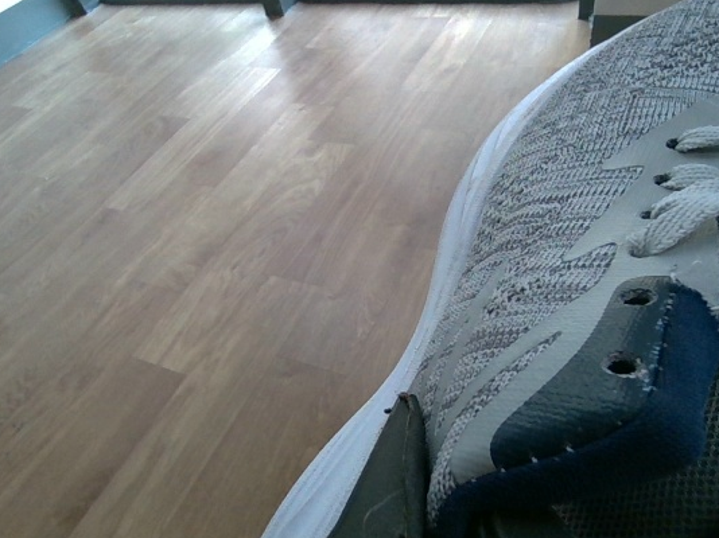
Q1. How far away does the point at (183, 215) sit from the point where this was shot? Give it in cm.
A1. I'd estimate 105.2 centimeters.

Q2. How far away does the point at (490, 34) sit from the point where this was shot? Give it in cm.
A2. I'd estimate 130.9 centimeters.

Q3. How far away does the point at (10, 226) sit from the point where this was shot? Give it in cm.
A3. I'd estimate 116.8 centimeters.

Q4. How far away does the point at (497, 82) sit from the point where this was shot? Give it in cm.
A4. I'd estimate 114.6 centimeters.

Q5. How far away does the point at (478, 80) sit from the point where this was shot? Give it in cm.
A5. I'd estimate 117.1 centimeters.

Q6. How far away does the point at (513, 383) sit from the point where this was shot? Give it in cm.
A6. I'd estimate 7.1 centimeters.

